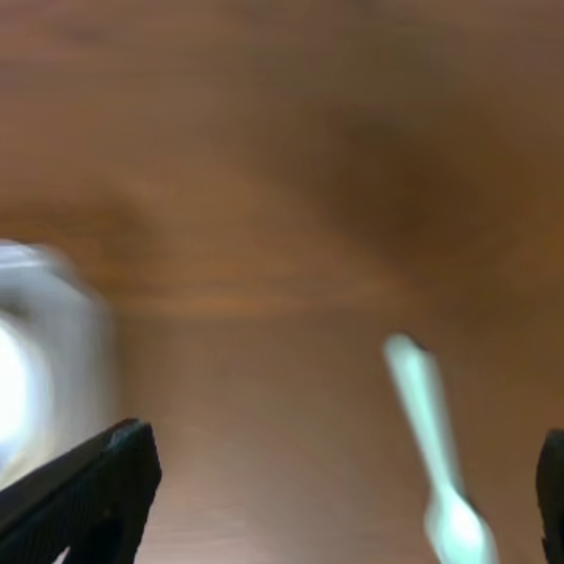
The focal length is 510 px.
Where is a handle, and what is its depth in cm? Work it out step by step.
Pixel: (409, 359)
Edges: (402, 336), (453, 490)
Apparent size = √((453 - 402)² + (490 - 336)²) = 162 px
Actual size ≈ 10.8 cm
Distance from the camera = focal length · actual size / apparent size = 510 · 10.8 / 162 = 34.0 cm
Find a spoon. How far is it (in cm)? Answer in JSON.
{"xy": [458, 531], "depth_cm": 32.6}
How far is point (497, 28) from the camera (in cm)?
42.1
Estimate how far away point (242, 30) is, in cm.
40.6
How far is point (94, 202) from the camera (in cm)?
36.9
